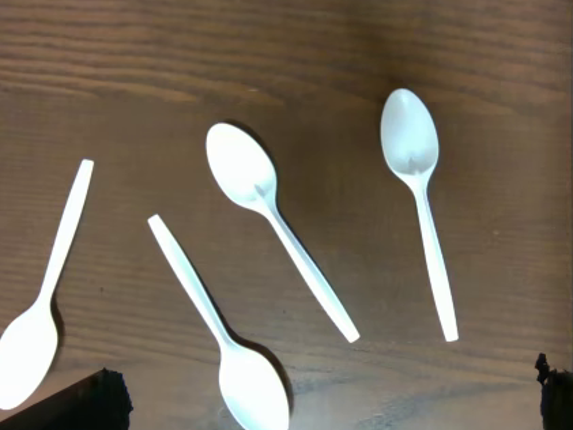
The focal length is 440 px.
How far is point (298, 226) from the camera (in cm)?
30.2
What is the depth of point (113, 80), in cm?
31.6
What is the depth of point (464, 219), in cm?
30.0
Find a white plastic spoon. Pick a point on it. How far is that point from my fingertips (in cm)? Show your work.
Where the fingertips would meet: at (326, 395), depth ≈ 9.5 cm
White plastic spoon: at (410, 140), depth ≈ 29.5 cm
Ahead = object depth − fingertip depth = 29.5 − 9.5 = 20.0 cm
Right of the fingertips ≈ 5.4 cm
Down from the fingertips ≈ -9.9 cm
Total distance = √(ahead² + right² + down²) = √(20.0² + 5.4² + (-9.9)²) = 23.0 cm
